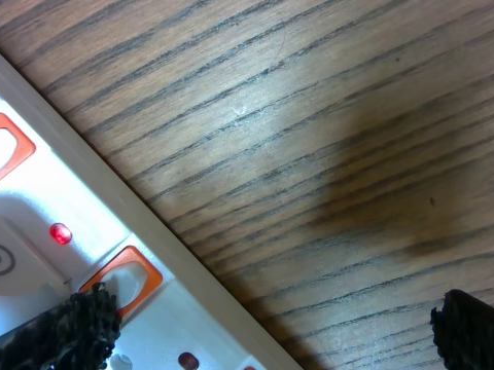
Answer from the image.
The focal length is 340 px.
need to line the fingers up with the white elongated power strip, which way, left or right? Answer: left
